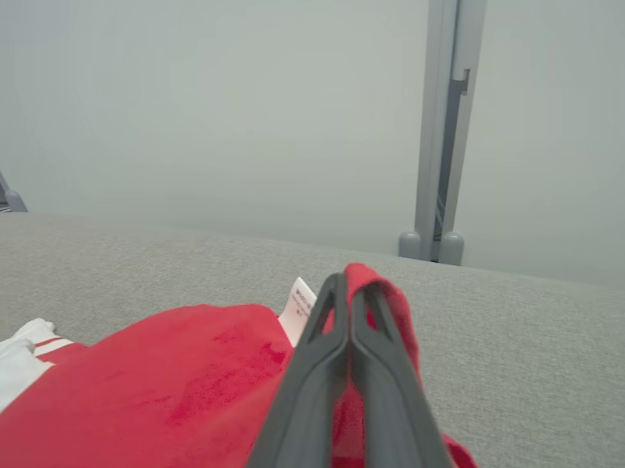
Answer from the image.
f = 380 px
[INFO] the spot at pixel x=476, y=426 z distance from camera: 8.2 in
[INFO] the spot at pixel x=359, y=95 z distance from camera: 23.2 in
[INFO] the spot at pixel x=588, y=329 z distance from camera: 11.0 in
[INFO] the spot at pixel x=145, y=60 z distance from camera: 27.1 in
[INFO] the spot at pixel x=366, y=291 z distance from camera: 3.5 in
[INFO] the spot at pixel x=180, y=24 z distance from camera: 25.0 in
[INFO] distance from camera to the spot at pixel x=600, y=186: 20.9 in
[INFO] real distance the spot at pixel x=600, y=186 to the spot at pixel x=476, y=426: 19.4 in
